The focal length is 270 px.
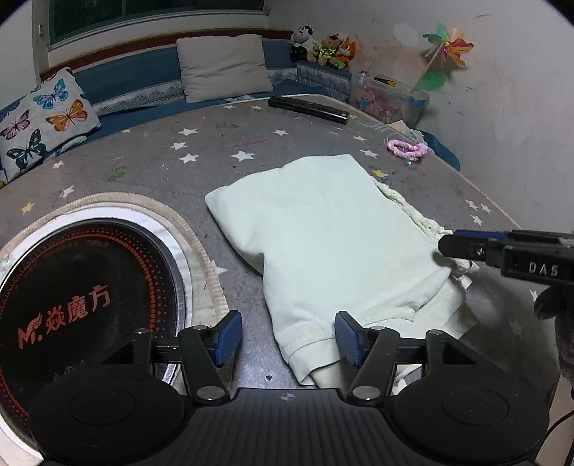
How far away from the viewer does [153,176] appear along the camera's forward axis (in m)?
0.286

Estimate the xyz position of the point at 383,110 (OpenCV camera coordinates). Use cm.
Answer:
(52.7, -79.4, 127.7)

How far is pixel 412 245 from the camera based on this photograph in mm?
208

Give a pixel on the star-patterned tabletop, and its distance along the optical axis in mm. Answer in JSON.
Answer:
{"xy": [161, 169], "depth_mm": 297}

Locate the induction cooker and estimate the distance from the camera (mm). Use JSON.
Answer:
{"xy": [83, 286], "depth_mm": 183}

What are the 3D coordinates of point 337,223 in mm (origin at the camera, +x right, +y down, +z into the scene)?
(39, -23, 217)

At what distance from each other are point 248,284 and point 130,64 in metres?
1.721

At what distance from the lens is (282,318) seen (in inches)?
6.35

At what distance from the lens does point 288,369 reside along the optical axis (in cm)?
16.5

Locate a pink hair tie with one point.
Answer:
[407, 149]

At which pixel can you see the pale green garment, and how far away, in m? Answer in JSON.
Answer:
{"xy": [323, 229], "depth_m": 0.211}

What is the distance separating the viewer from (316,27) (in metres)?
1.556

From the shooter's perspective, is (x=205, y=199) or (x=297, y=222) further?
(x=205, y=199)

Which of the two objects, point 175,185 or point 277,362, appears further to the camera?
point 175,185

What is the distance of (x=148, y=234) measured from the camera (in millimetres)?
230

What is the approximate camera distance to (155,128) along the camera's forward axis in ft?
1.245

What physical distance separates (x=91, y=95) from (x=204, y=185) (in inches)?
61.60

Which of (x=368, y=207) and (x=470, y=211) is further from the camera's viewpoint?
(x=470, y=211)

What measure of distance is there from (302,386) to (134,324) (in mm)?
131

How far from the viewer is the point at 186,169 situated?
0.984 feet

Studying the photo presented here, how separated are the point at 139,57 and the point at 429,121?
181.3 cm
